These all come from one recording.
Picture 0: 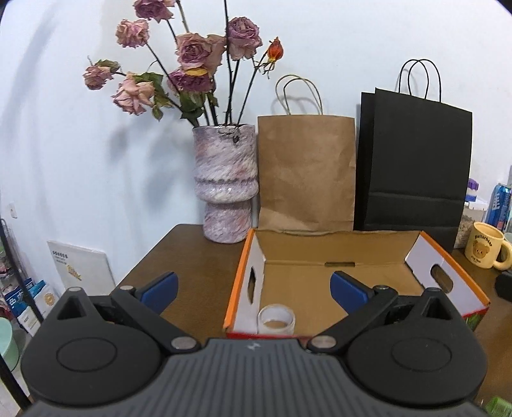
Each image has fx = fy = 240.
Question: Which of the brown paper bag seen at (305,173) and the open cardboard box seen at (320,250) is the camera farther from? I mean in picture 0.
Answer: The brown paper bag

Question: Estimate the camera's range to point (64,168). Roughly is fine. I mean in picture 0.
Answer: 64 cm

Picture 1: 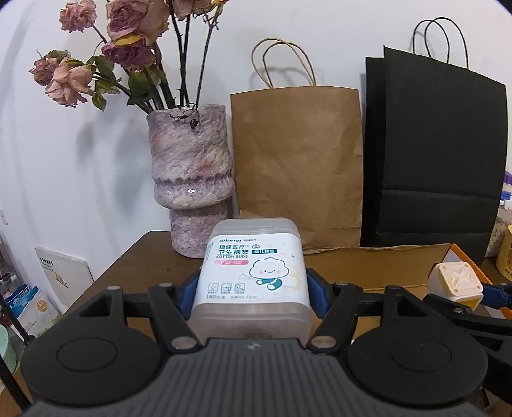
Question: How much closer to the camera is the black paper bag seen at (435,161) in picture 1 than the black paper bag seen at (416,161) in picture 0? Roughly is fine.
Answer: 12 cm

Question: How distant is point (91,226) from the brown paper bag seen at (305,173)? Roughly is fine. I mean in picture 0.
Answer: 73 cm

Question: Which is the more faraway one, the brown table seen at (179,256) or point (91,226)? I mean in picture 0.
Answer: Point (91,226)

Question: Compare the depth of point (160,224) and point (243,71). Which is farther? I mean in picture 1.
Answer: Point (160,224)

